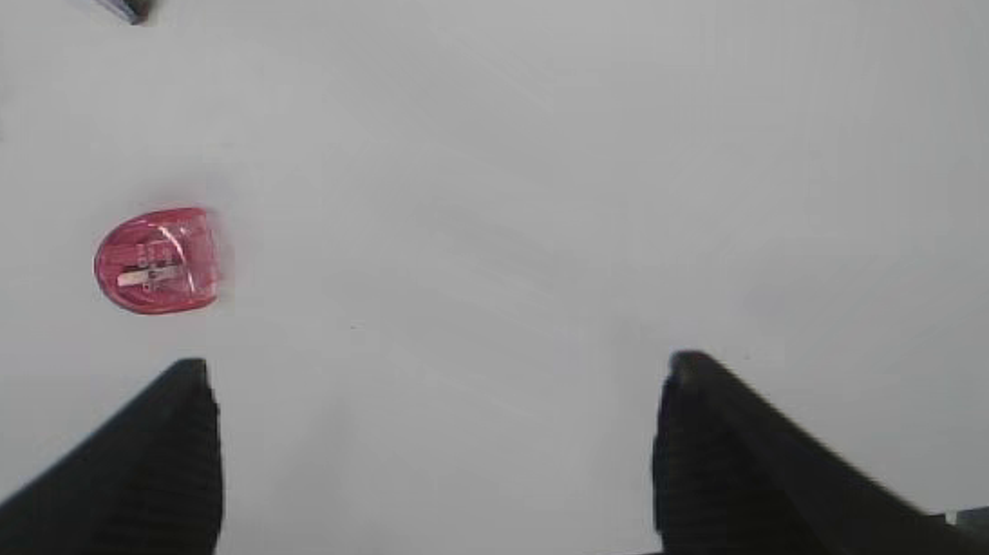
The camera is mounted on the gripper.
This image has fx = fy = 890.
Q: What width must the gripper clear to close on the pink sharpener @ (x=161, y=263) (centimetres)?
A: 4.2
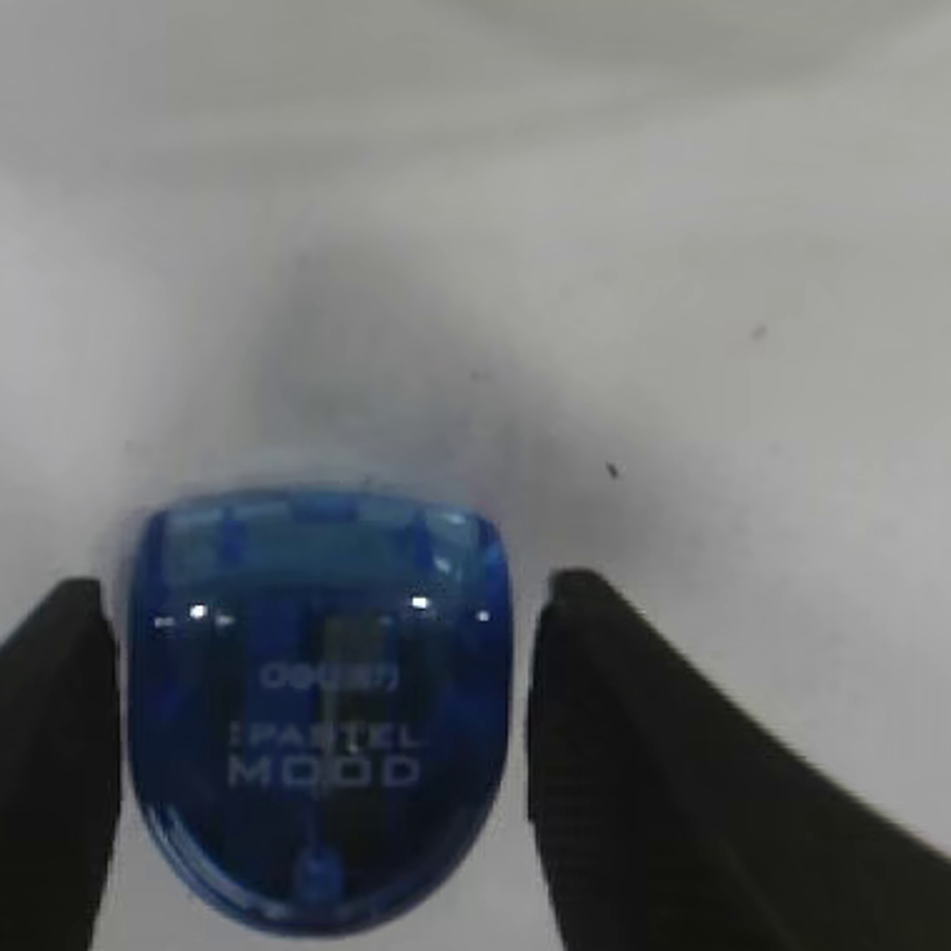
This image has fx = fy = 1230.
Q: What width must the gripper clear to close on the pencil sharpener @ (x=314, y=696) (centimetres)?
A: 3.7
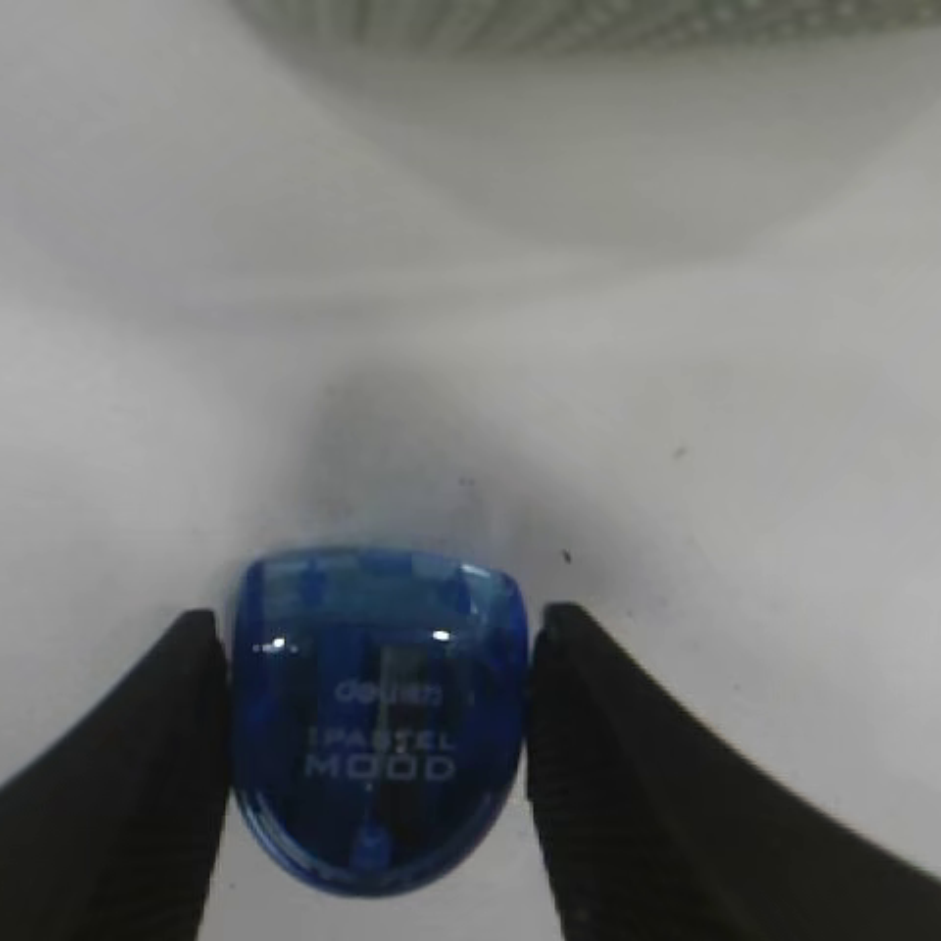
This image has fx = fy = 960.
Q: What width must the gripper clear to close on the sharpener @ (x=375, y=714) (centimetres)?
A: 3.4
